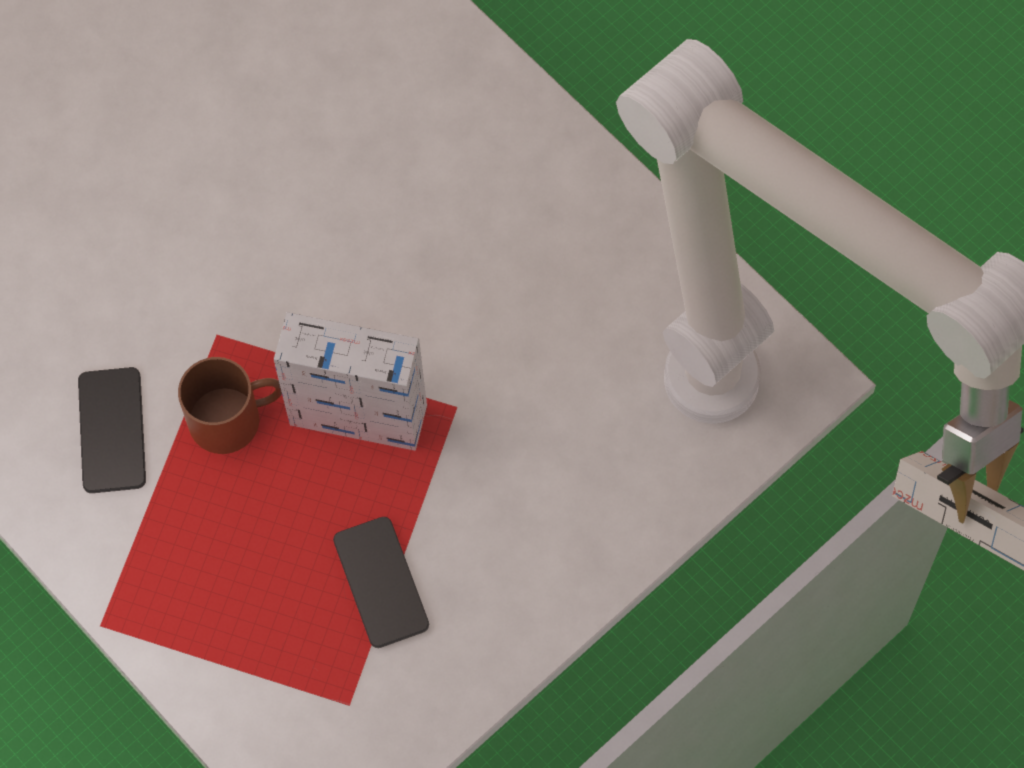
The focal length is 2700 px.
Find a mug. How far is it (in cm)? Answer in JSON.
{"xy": [222, 404], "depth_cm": 330.2}
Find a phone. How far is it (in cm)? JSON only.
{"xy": [111, 430], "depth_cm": 328.8}
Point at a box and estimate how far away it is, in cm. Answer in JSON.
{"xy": [351, 380], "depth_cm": 310.8}
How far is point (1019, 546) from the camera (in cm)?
285.6
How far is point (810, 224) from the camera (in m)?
2.757
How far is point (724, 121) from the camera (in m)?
2.749
